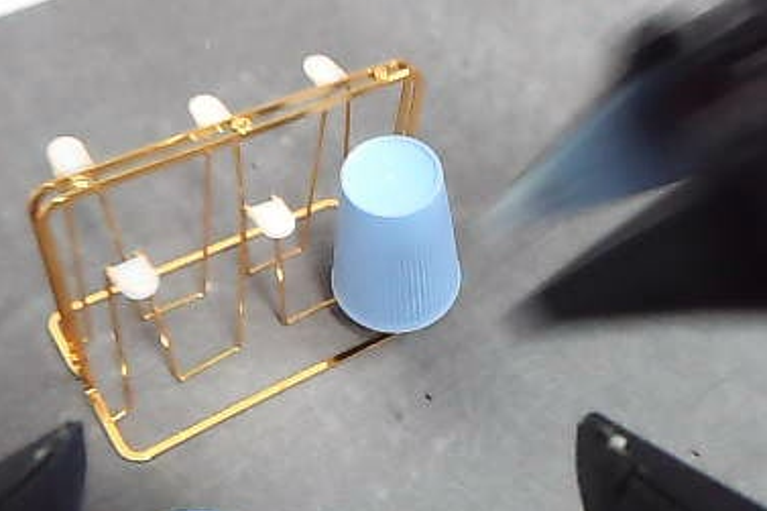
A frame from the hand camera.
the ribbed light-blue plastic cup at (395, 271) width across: 3 inches
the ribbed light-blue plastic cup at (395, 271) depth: 21 inches
